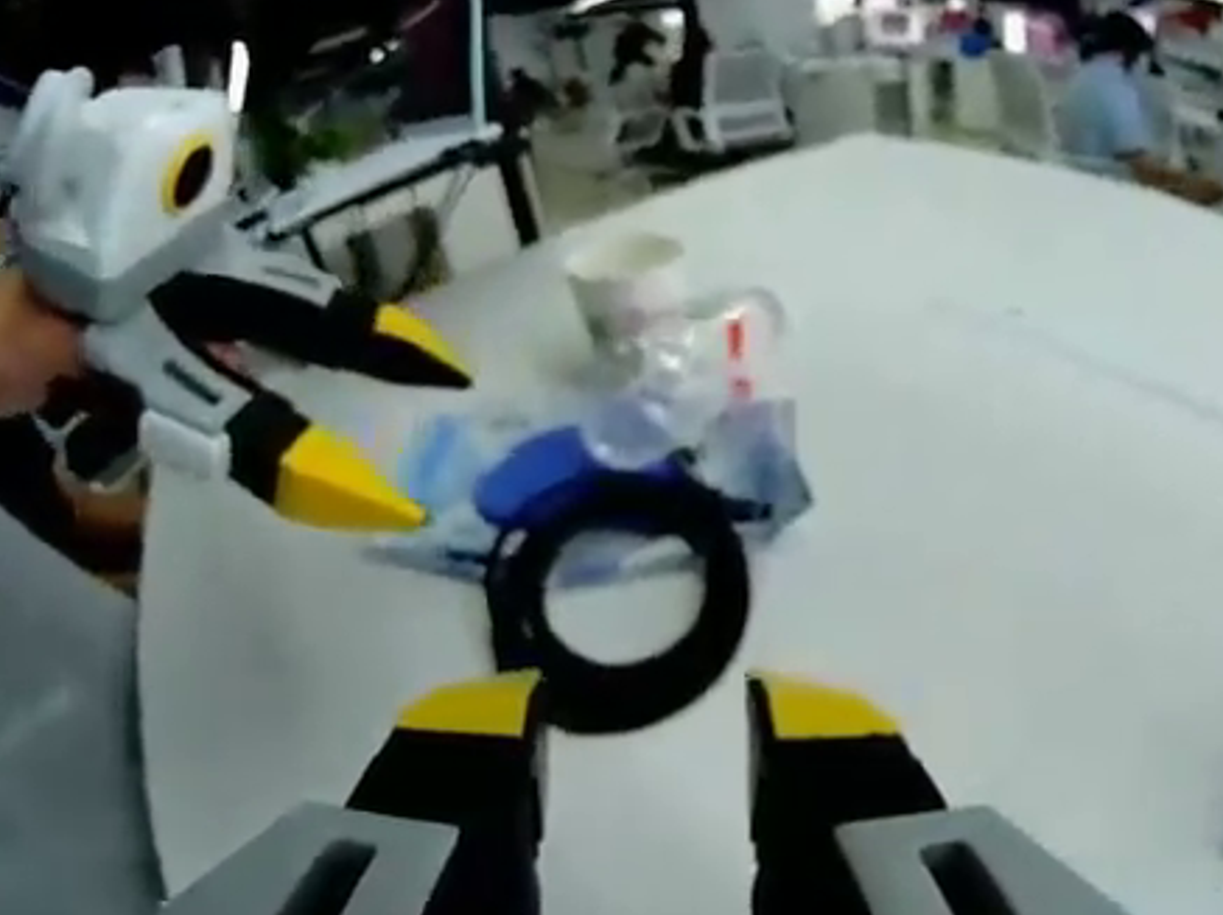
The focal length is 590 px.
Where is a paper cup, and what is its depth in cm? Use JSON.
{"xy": [625, 281], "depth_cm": 31.2}
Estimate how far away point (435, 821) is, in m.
0.061
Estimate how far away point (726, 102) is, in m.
2.742
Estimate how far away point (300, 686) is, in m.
0.215
